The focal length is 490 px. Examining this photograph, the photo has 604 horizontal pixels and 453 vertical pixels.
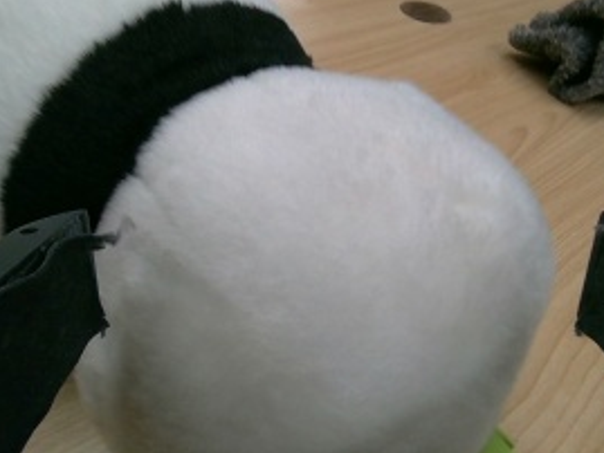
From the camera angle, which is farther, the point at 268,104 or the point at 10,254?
the point at 268,104

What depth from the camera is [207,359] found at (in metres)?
0.102

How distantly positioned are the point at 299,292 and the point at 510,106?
0.313 meters

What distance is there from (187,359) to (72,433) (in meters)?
0.094

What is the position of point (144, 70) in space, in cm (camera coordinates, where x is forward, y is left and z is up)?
(11.7, 3.8, 3.8)

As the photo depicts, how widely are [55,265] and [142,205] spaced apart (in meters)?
0.035

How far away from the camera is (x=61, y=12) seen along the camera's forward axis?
11.8 centimetres

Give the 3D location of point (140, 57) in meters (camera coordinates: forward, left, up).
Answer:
(0.118, 0.040, 0.042)

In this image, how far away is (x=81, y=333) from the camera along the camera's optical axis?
0.266ft

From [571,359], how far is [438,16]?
34.7 cm

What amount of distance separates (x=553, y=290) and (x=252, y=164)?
193 mm

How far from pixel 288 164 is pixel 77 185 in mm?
54

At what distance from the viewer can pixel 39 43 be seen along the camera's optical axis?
117 mm

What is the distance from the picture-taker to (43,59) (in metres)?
0.116

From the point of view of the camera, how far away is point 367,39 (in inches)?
15.81

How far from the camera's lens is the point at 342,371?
0.101 m

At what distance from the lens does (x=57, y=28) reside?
0.117m

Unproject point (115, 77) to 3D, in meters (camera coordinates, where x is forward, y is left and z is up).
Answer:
(0.116, 0.045, 0.036)

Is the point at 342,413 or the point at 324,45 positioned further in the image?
the point at 324,45

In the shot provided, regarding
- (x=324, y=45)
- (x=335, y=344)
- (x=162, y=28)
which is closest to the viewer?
(x=335, y=344)

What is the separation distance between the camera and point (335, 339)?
0.100 meters

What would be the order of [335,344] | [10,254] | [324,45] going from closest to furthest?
[10,254], [335,344], [324,45]

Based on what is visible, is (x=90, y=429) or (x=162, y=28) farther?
(x=90, y=429)
